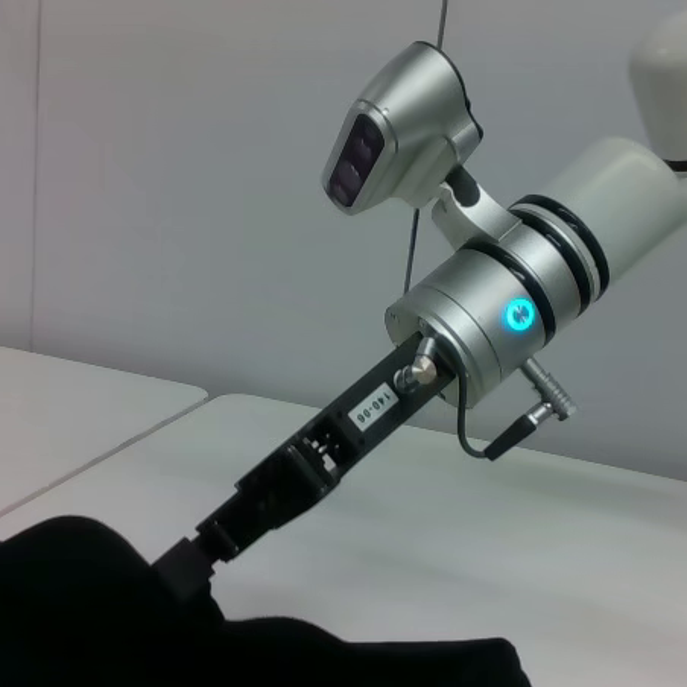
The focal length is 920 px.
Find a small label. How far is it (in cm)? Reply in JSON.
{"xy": [382, 398], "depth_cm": 42.8}
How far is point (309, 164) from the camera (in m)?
0.826
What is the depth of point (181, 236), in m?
0.875
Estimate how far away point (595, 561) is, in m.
0.601
